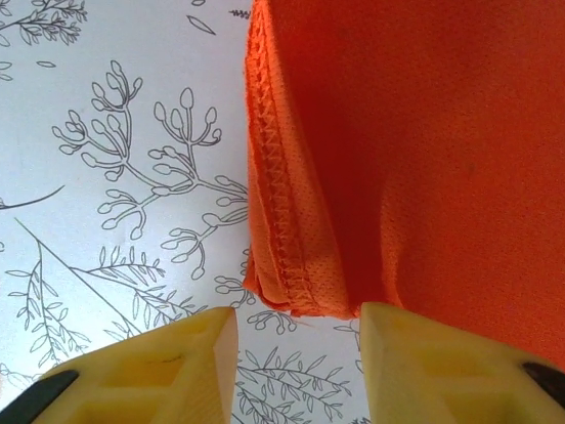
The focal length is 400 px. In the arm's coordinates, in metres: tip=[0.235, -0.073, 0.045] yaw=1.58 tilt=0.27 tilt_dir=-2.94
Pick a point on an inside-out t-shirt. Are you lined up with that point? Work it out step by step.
Inside-out t-shirt: at (431, 117)
Spot straight below the gripper: (301, 283)
Offset right in the image ≈ 0.036 m
Offset up in the image ≈ 0.047 m
Image right, in the arm's axes = (cos(yaw), sin(yaw)) = (cos(1.58), sin(1.58)) = (-0.009, 1.000)
Image up, in the arm's axes = (-sin(yaw), cos(yaw)) = (-1.000, -0.009)
Move = offset right × image right + offset up × image up = 0.036 × (-0.009, 1.000) + 0.047 × (-1.000, -0.009) = (-0.047, 0.036) m
Goal = tip + move = (0.235, -0.073) + (-0.047, 0.036) = (0.188, -0.037) m
Length of the move = √((-0.047)² + 0.036²) = 0.059 m
Lined up (within 0.02 m)? 0.059 ≥ 0.02, so no
